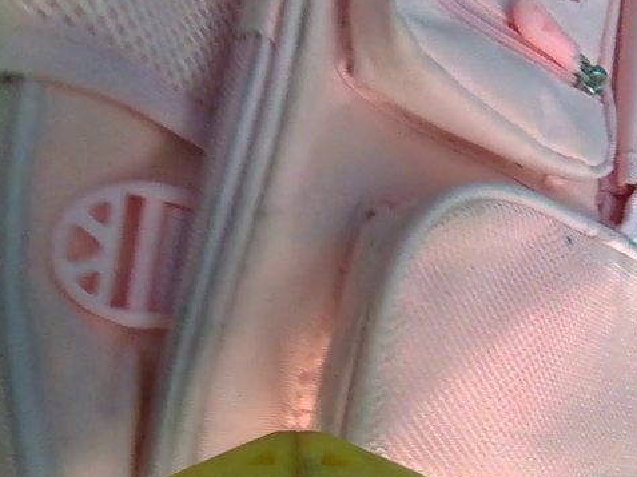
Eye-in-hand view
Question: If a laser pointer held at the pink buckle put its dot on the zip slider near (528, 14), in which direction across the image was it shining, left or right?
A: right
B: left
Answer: A

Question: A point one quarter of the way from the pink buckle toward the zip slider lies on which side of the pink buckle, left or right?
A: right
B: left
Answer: A

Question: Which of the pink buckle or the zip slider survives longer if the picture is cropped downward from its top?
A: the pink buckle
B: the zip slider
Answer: A

